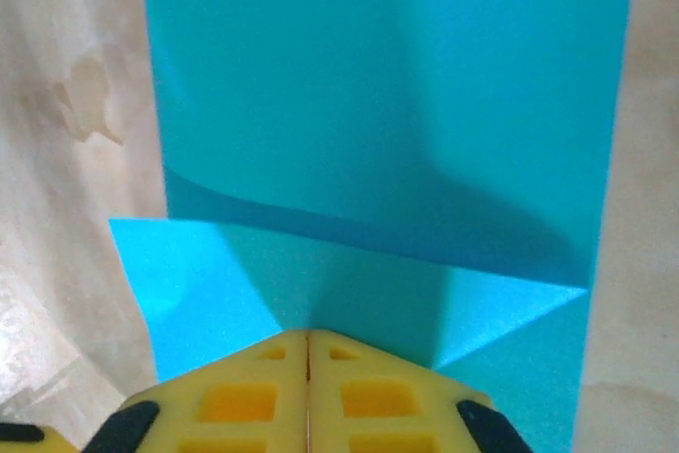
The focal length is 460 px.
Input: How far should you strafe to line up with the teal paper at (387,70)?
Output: 1.2 centimetres to the right
